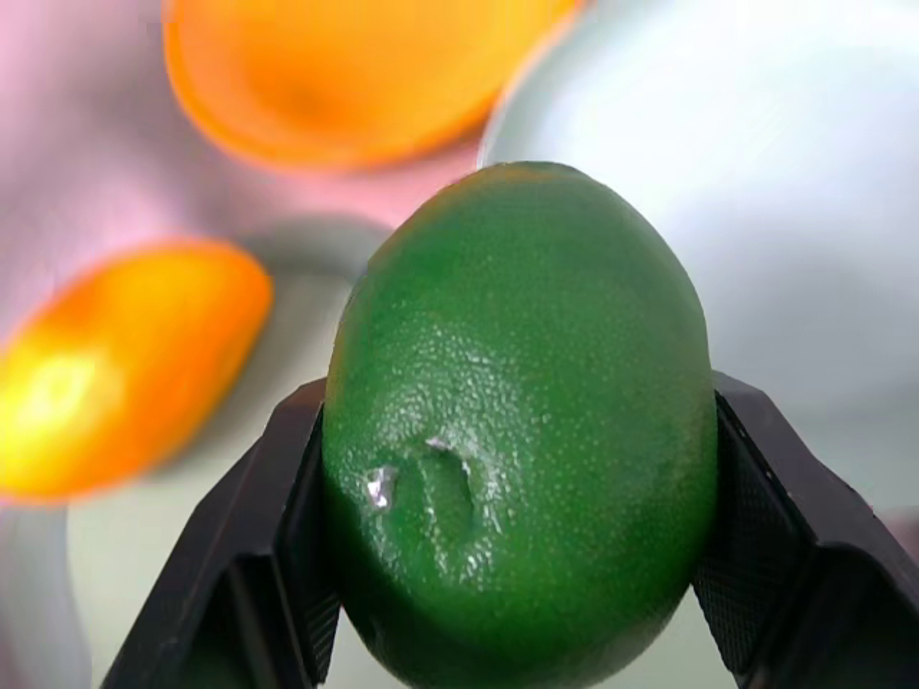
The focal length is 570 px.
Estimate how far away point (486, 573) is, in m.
0.06
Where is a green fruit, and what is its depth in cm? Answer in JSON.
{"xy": [519, 424], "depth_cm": 6.0}
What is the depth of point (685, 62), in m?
0.20
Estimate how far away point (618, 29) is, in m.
0.20
